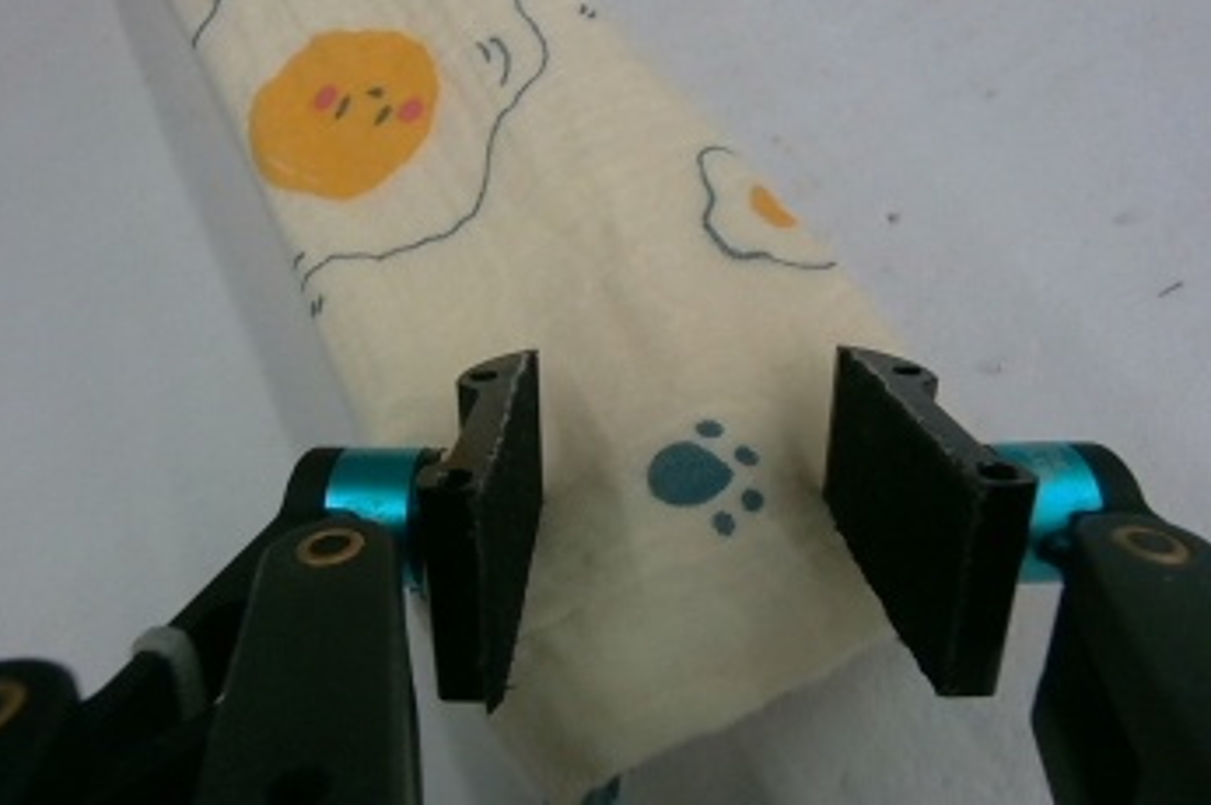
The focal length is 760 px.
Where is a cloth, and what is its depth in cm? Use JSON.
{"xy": [519, 204], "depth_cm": 13.6}
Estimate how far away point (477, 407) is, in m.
0.083
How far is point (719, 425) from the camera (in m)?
0.103
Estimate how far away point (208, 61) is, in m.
0.170
